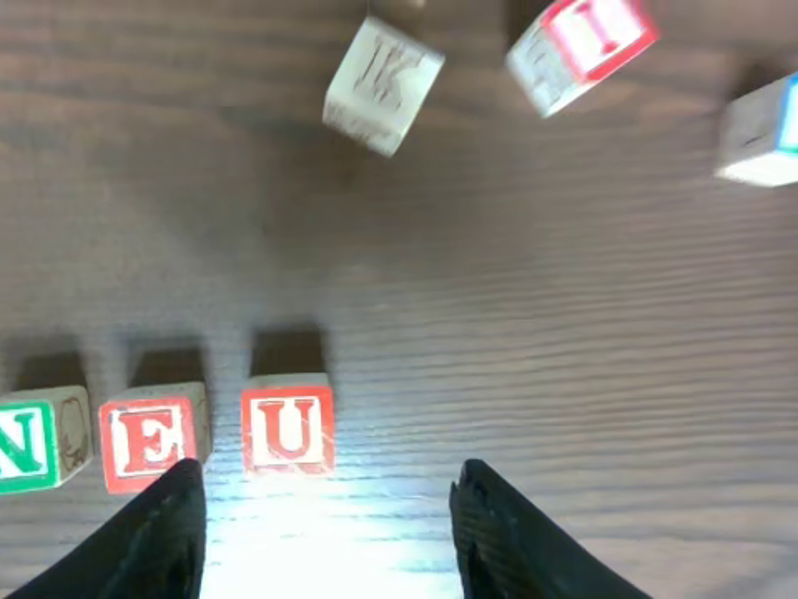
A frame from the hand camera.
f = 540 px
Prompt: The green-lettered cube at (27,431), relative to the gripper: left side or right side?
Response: left

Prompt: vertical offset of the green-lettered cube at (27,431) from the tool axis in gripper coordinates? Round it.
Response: down 4 cm

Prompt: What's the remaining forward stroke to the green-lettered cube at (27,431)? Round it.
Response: roughly 7 cm

